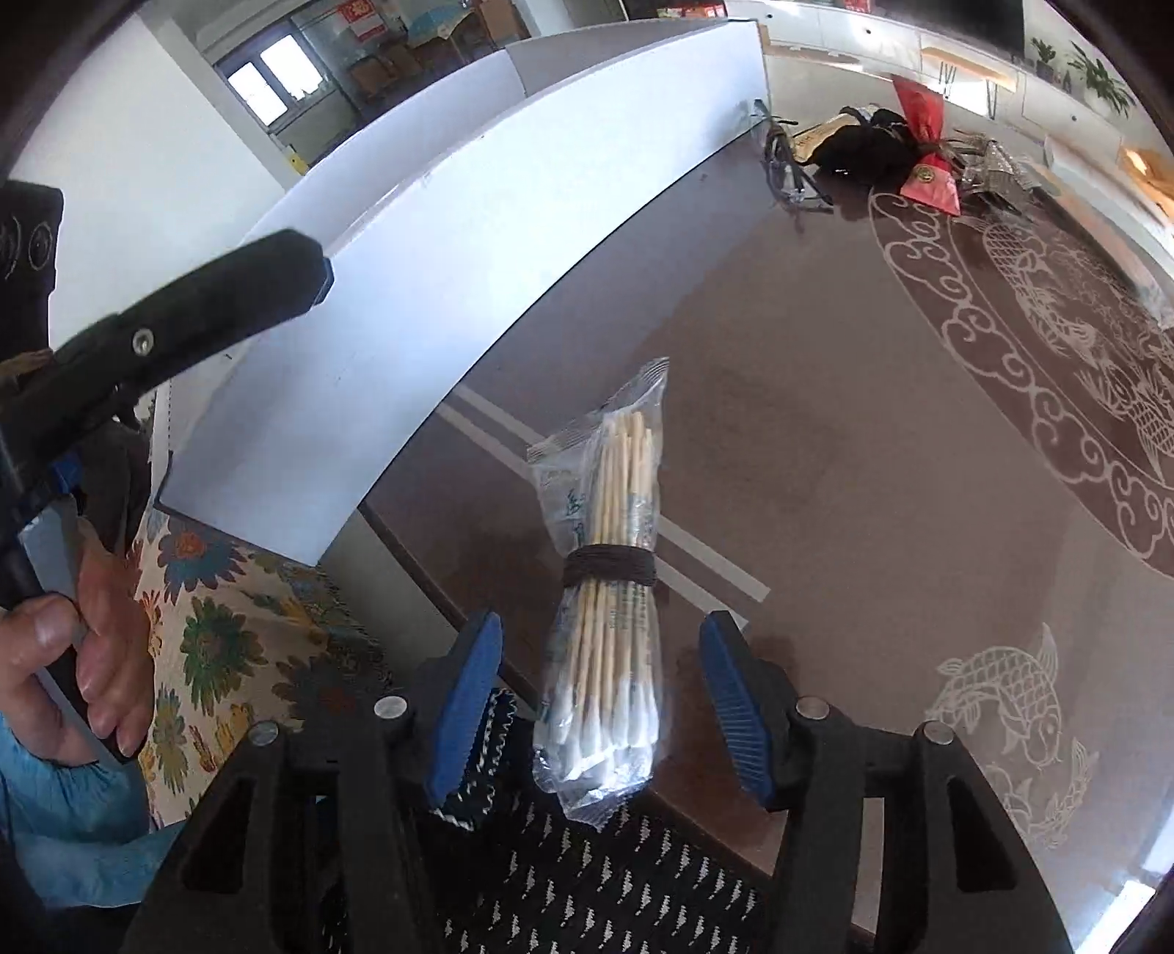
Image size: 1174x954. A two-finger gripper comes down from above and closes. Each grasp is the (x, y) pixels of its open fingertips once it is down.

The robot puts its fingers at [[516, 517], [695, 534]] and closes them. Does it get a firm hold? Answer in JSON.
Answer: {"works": true}

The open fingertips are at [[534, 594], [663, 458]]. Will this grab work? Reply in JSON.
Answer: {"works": false, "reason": "finger_hits_object"}

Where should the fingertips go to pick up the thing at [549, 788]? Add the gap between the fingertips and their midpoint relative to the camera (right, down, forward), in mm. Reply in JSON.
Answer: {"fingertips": [[510, 624], [731, 594]], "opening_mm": 74, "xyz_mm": [7, 35, 142]}

